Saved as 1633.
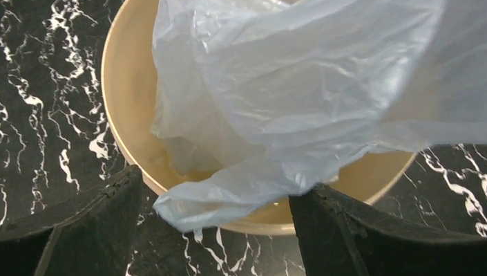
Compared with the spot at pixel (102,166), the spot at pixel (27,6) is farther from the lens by 8.6 centimetres.
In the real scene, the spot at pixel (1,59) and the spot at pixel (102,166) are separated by 26.9 centimetres, point to point.
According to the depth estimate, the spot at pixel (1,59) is 46.3 centimetres from the camera.
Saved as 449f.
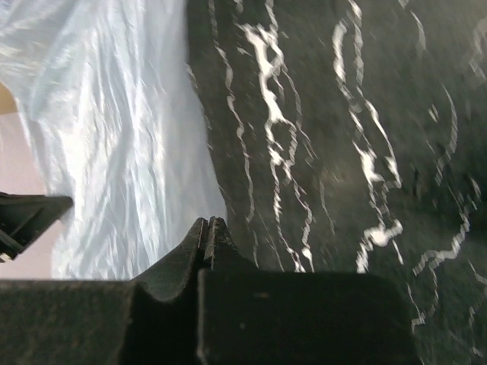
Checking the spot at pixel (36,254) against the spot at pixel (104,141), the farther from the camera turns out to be the spot at pixel (36,254).
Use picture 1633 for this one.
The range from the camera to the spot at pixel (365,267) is 7.5 centimetres.
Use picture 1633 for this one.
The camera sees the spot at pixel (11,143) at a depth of 41.7 centimetres.
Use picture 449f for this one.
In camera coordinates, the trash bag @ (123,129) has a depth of 30.8 centimetres.
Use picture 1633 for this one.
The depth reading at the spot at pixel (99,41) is 48.9 centimetres.
